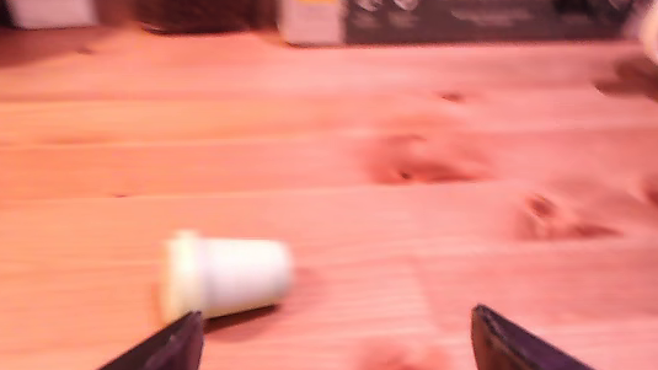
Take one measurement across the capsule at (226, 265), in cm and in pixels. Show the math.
Real span ≈ 2.8 cm
Endpoints: (226, 239), (226, 315)
Apparent span = 315 - 239 = 76 px
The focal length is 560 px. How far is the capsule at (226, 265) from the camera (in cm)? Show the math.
Distance = focal length × real span / apparent span = 560 × 2.8 / 76 = 20.6 cm
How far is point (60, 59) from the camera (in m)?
0.382
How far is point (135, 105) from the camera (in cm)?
34.0
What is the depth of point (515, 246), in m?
0.255
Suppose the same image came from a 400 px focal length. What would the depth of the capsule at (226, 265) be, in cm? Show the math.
Distance = focal length × real span / apparent span = 400 × 2.8 / 76 = 14.7 cm
